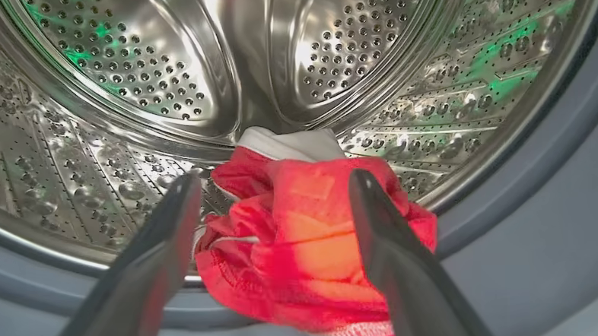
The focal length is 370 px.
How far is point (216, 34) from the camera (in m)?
0.405
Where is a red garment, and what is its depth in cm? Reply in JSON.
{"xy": [277, 253], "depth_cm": 16.2}
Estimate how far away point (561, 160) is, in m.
0.143
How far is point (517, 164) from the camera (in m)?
0.159
